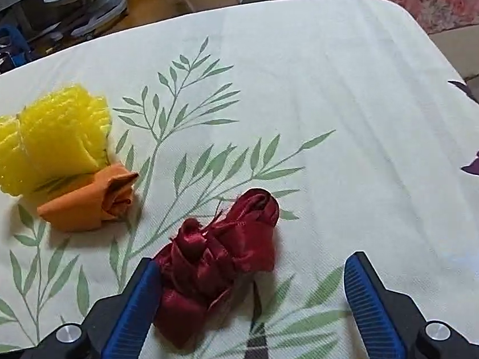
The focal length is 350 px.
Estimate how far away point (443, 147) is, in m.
0.164
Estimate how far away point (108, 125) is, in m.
0.181
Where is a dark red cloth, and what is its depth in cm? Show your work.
Position in the image: (201, 264)
Opposite edges: (182, 224), (233, 284)
Size in pixels = sqrt((233 - 182)^2 + (284 - 224)^2) = 79 px
Physical size ≈ 2.9 cm
Distance = focal length * physical size / size in pixels = 350 * 2.9 / 79 = 12.8 cm
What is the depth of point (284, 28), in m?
0.262
